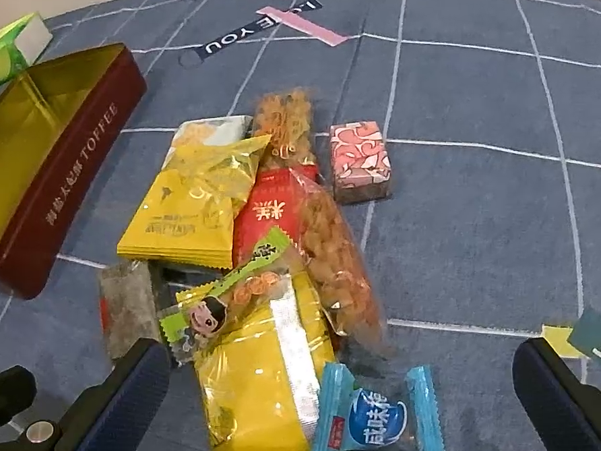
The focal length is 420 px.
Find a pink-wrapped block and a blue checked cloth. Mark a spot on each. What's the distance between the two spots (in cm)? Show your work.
Pink-wrapped block: pixel (360, 158), depth ≈ 23.7 cm
Blue checked cloth: pixel (581, 152), depth ≈ 25.3 cm
Offset in the image plane ≈ 15.7 cm
Depth offset = 25.3 - 23.7 = 1.6 cm
Straight-line distance = √(offset in the image plane² + depth offset²) = √(15.7² + 1.6²) = 15.8 cm
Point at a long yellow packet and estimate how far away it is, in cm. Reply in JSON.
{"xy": [259, 416], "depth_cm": 16.5}
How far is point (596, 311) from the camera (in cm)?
19.1
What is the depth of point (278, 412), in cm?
16.6
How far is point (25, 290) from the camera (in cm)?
22.6
